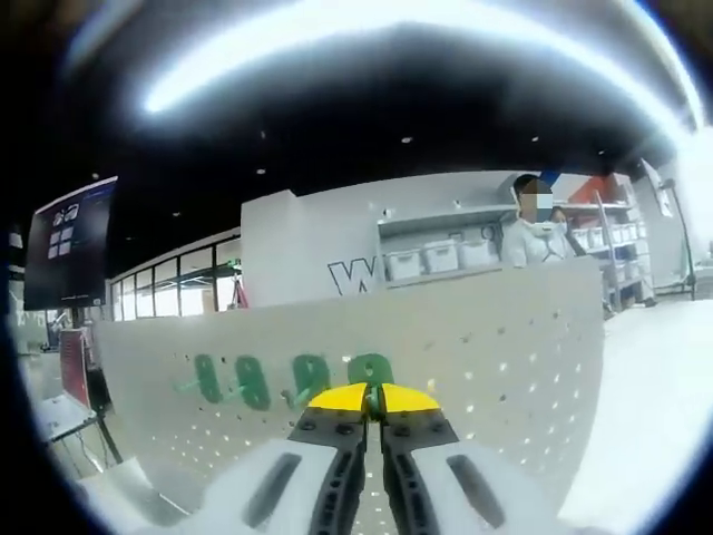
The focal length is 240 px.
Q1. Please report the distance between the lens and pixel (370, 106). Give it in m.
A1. 1.689

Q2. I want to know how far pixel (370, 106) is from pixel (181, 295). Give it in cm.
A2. 458.5

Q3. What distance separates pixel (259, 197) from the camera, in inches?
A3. 108.9

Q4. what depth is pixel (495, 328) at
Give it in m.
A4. 0.138

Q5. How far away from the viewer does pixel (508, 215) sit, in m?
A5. 2.272

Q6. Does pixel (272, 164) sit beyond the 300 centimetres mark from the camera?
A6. no

